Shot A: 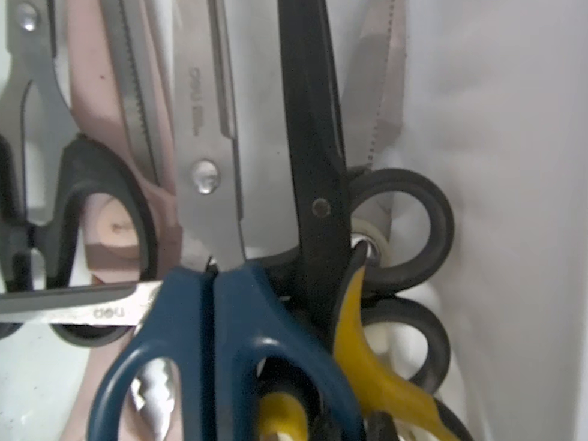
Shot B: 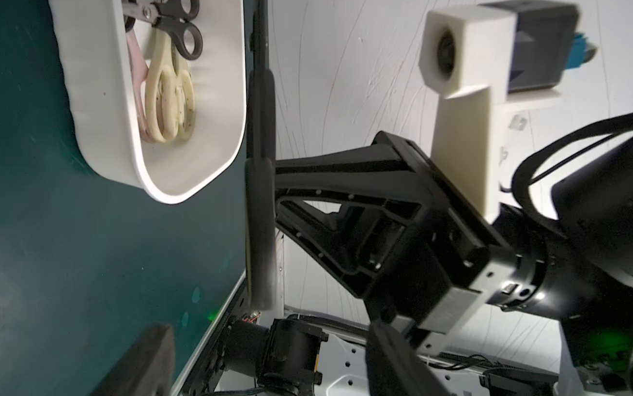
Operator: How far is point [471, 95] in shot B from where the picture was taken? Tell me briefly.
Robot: Somewhere near 146 mm.
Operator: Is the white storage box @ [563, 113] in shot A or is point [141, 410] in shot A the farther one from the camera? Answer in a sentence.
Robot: Point [141, 410] in shot A sits farther back.
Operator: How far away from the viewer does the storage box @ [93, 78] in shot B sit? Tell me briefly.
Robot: Around 167 mm.
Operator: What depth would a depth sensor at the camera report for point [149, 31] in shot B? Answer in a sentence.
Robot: That's 244 mm.
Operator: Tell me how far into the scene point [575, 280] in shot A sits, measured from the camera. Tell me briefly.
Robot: Somewhere near 70 mm.
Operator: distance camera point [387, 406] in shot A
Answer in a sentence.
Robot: That's 90 mm.
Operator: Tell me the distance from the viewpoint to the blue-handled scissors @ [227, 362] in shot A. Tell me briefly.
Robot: 89 mm or so.
